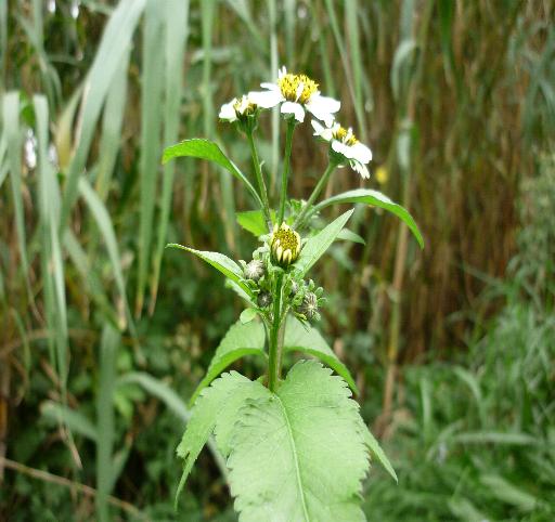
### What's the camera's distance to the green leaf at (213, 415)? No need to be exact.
Approx. 27 centimeters

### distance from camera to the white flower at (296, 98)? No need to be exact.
Approx. 29 centimeters

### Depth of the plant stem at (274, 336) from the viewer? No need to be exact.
Approx. 27 centimeters

